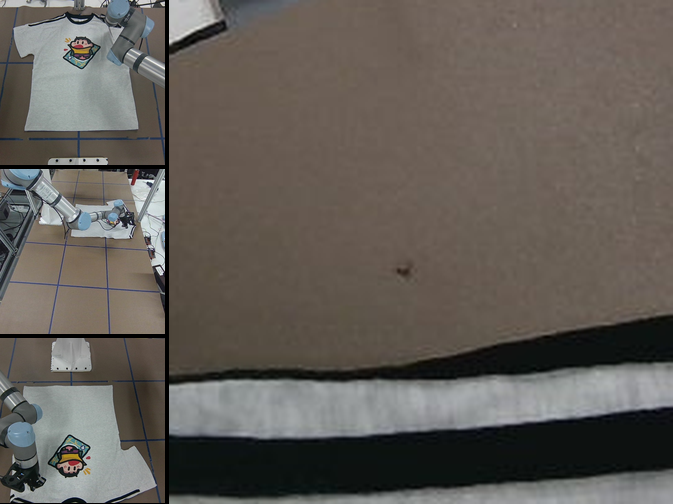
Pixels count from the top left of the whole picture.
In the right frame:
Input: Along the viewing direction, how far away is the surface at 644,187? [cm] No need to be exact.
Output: roughly 25 cm
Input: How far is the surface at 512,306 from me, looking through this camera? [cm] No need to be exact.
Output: roughly 24 cm
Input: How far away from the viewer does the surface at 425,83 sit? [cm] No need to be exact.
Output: roughly 27 cm
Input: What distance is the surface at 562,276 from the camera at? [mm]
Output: roughly 242 mm
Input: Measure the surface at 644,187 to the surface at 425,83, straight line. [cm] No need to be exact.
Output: roughly 6 cm
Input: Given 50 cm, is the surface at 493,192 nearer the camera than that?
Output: yes
